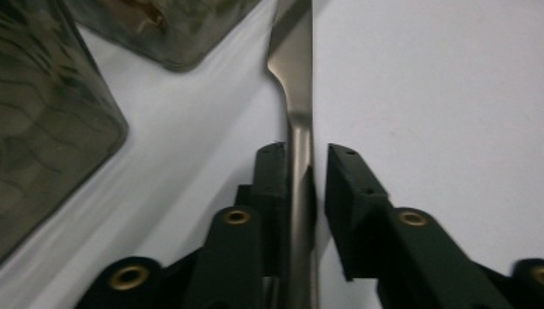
Q1. Compute the depth of the point at <178, 162> in camera coordinates. No need to be exact.
A1. 12 cm.

Q2. Camera distance of the point at <504, 11>? No need to be exact.
A2. 18 cm.

Q3. Which is closer to the camera if you compare the point at <206, 56> and the point at <60, 266>?
A3. The point at <60, 266>.

Q4. The point at <461, 3> is how far from the camera? No need to be exact.
A4. 18 cm.

Q5. Please report the distance between the lens and the point at <156, 229>. No need to be exact.
A5. 10 cm.

Q6. how far away is the point at <104, 91> from the camera in this shot
No need to be exact.
A6. 10 cm.

